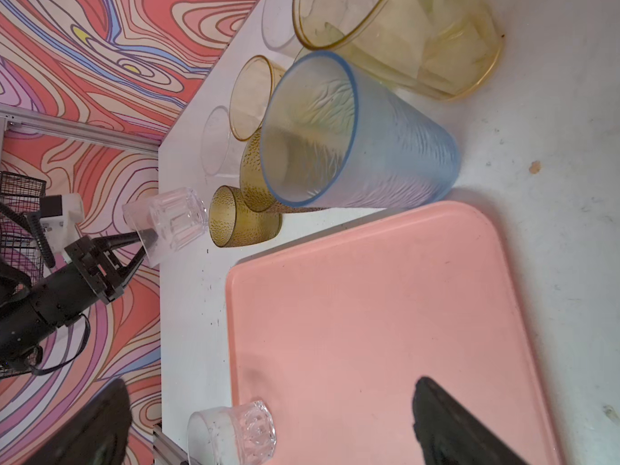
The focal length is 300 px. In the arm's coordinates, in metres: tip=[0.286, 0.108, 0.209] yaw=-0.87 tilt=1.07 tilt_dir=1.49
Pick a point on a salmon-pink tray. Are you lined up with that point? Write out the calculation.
Salmon-pink tray: at (381, 304)
Going straight down, the gripper lands at: (494, 338)
Error right in the image ~ -0.087 m
Error up in the image ~ 0.017 m
Image right, in the arm's axes = (cos(yaw), sin(yaw)) = (cos(-0.87), sin(-0.87)) = (0.645, -0.764)
Image up, in the arm's axes = (-sin(yaw), cos(yaw)) = (0.764, 0.645)
Move = error right * image right + error up * image up = -0.087 * (0.645, -0.764) + 0.017 * (0.764, 0.645) = (-0.043, 0.077) m
Target = tip + move = (0.286, 0.108) + (-0.043, 0.077) = (0.243, 0.185) m
Length of the move = sqrt((-0.043)**2 + 0.077**2) = 0.088 m
Lined up (within 0.02 m)? 0.088 >= 0.02, so no
